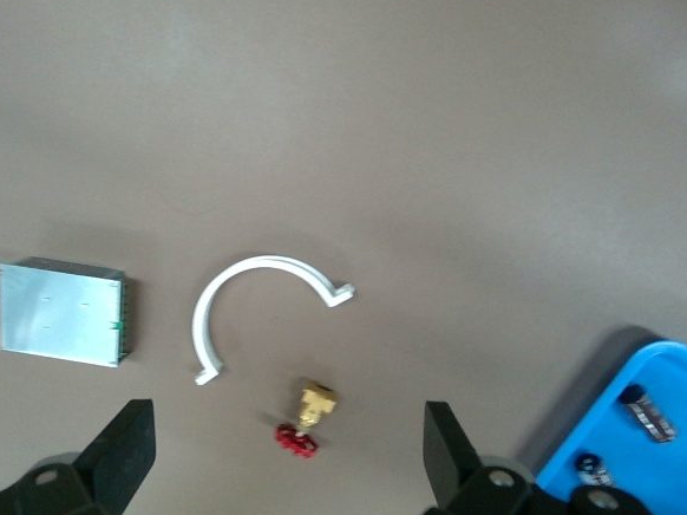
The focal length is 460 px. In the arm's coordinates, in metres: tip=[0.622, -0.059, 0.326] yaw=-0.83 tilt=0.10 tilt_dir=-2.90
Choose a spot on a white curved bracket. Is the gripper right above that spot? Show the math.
White curved bracket: pixel (333, 295)
Going straight down, the gripper lands at: (323, 257)
Error right in the image ~ 0.012 m
Error up in the image ~ -0.038 m
Image right, in the arm's axes = (cos(yaw), sin(yaw)) = (cos(-0.83), sin(-0.83)) = (0.675, -0.738)
Image up, in the arm's axes = (-sin(yaw), cos(yaw)) = (0.738, 0.675)
Move = error right * image right + error up * image up = 0.012 * (0.675, -0.738) + (-0.038) * (0.738, 0.675) = (-0.020, -0.035) m
New position = tip + move = (0.622, -0.059) + (-0.020, -0.035) = (0.602, -0.094) m
Length of the move = sqrt((-0.020)**2 + (-0.035)**2) = 0.040 m
Lined up (within 0.02 m)? 0.040 >= 0.02, so no
